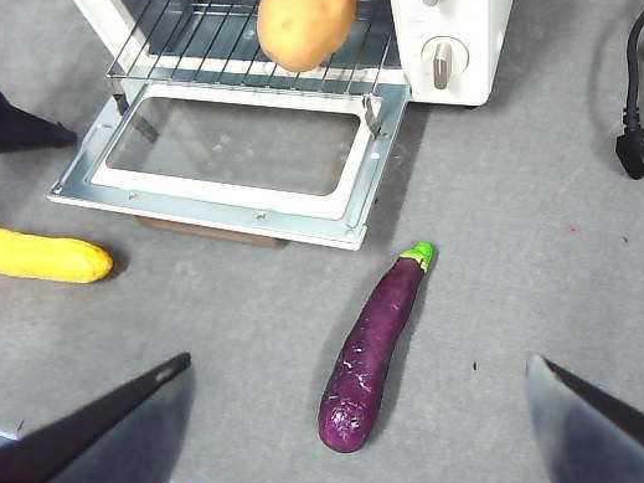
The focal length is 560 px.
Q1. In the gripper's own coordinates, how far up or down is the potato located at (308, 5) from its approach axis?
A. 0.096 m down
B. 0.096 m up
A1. B

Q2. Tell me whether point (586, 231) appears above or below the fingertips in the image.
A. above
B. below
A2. A

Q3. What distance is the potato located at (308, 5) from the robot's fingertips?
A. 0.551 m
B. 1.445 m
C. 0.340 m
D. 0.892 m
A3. C

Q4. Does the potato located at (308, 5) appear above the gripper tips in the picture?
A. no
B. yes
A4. B

